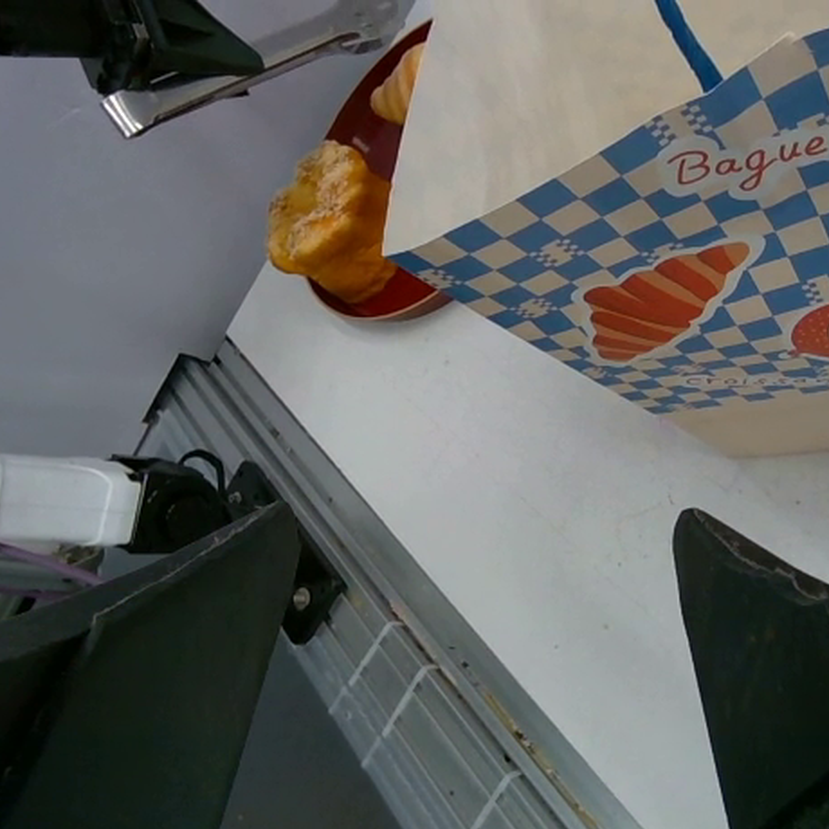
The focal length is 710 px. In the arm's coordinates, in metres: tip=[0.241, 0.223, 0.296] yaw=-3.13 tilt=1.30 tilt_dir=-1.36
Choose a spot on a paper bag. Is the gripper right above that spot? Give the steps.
Paper bag: at (828, 253)
Where the gripper would land: (815, 628)
Offset right in the picture ≈ 0.064 m
Offset up in the picture ≈ 0.081 m
Picture right, in the arm's axes = (cos(yaw), sin(yaw)) = (cos(-3.13), sin(-3.13)) = (-1.000, -0.012)
Picture up, in the arm's axes = (-sin(yaw), cos(yaw)) = (0.012, -1.000)
Move = offset right * picture right + offset up * picture up = 0.064 * (-1.000, -0.012) + 0.081 * (0.012, -1.000) = (-0.063, -0.082) m
Target = tip + move = (0.241, 0.223) + (-0.063, -0.082) = (0.178, 0.141) m
Distance to move = sqrt((-0.063)^2 + (-0.082)^2) = 0.103 m
Lined up (within 0.02 m)? 0.103 >= 0.02, so no
